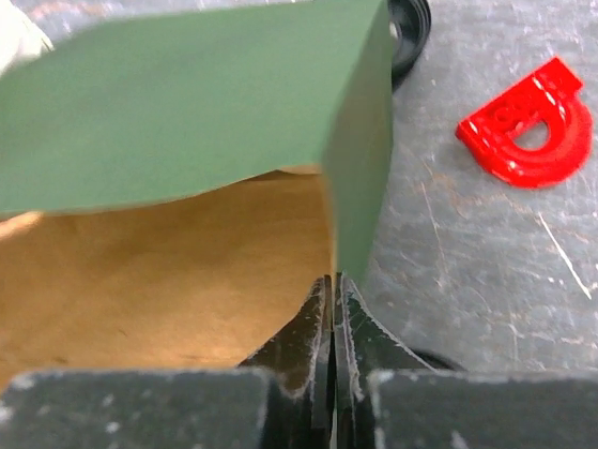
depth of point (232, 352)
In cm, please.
19.2 centimeters
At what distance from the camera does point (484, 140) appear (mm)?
338 millimeters
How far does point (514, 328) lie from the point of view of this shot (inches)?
12.1 inches
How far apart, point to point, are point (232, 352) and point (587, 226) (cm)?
27.4 centimeters
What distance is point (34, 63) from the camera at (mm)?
282 millimeters
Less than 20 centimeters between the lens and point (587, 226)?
no
